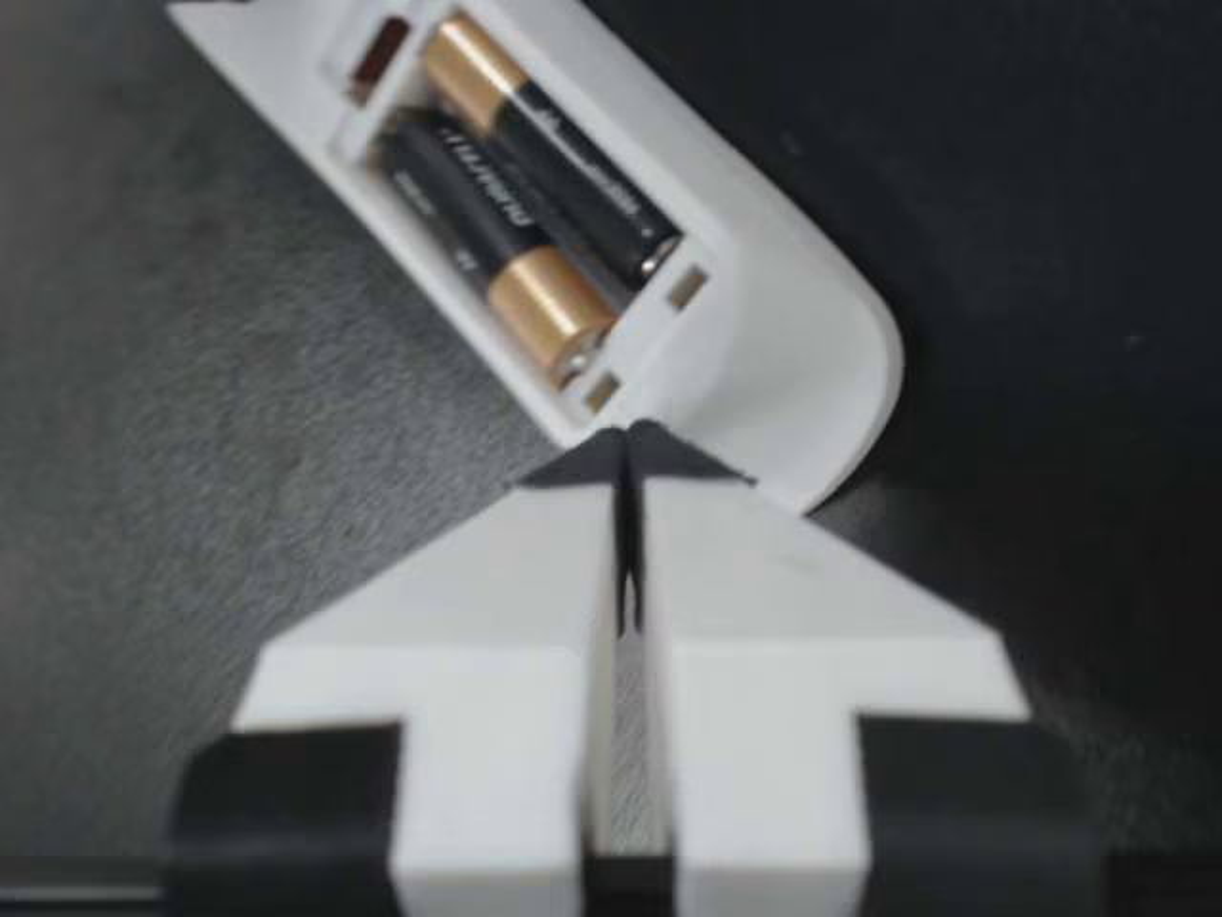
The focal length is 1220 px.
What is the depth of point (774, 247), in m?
0.16
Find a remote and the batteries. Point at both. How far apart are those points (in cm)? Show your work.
Remote: at (800, 362), depth ≈ 16.3 cm
Batteries: at (514, 201), depth ≈ 17.6 cm
Gap across the image ≈ 4.6 cm
Depth gap = 17.6 − 16.3 = 1.3 cm
Distance = √(gap across the image² + depth gap²) = √(4.6² + 1.3²) = 4.8 cm
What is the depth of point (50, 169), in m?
0.26
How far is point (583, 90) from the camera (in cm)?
16.4
